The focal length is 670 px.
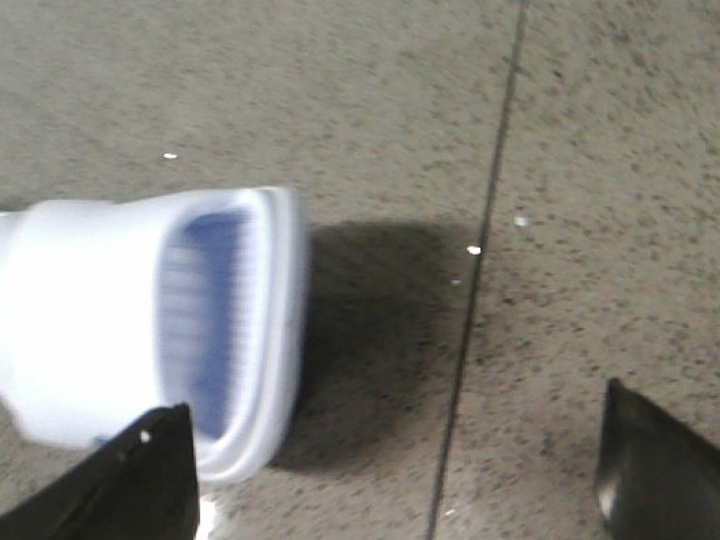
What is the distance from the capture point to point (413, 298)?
0.266 meters

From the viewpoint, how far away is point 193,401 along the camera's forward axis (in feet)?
0.672

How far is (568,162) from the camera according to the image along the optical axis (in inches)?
9.83

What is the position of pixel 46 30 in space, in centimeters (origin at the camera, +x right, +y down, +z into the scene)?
(-25.3, -19.4, 55.6)

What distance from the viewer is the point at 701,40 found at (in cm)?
23.7

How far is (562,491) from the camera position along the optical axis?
8.22 inches

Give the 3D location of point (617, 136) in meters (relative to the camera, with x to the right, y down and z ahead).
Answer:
(0.094, -0.049, 0.242)

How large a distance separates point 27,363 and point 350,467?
0.125 meters

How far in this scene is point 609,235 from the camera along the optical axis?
0.230 m

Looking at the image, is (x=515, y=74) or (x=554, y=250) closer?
(x=554, y=250)

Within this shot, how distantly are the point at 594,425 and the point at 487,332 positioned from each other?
49 mm

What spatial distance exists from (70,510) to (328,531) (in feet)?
0.596

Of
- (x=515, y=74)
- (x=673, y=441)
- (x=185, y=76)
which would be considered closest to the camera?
(x=673, y=441)

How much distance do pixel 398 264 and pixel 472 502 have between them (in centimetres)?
9.8

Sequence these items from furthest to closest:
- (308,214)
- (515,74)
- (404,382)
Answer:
(308,214) → (515,74) → (404,382)

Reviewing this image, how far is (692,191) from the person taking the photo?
220mm

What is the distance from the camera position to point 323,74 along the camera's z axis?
34.7 centimetres

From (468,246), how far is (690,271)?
8.0cm

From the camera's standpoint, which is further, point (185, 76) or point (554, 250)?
point (185, 76)

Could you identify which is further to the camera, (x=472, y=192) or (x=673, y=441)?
(x=472, y=192)

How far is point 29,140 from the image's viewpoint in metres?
0.503

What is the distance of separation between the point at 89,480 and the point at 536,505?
0.160 meters

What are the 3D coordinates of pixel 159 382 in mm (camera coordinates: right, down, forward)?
(-62, 35, 210)
